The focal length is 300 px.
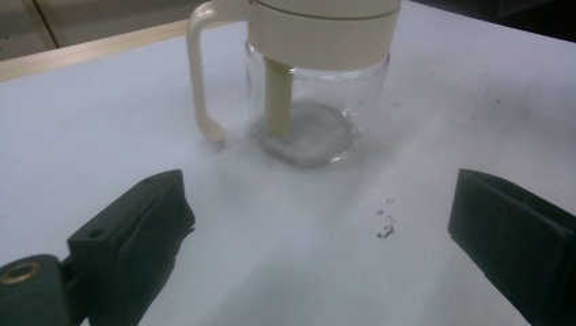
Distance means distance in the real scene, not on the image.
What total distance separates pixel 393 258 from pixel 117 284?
13.0 cm

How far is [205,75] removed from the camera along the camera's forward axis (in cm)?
27.6

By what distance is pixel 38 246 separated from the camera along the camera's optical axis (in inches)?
5.73

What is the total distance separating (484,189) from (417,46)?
334 mm

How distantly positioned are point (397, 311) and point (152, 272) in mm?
111

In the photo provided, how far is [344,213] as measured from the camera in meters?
0.171

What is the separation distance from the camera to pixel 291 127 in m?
0.179

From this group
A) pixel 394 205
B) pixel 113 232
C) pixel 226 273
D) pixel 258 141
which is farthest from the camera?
pixel 258 141

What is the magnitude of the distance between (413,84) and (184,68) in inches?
8.73

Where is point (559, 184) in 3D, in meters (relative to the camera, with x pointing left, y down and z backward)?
(-0.183, 0.014, -0.197)

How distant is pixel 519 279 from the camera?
0.208ft

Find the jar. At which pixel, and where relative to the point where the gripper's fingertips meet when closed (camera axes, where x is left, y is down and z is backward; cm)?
(319, 102), offset (-0.8, -4.1, -5.0)

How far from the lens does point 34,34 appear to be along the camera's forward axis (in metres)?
1.071

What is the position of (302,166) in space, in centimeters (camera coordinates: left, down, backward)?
(-0.9, 0.2, -19.7)

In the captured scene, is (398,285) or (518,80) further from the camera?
(518,80)

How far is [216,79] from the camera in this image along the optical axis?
0.271m

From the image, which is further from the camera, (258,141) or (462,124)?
(462,124)

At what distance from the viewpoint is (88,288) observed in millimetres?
60
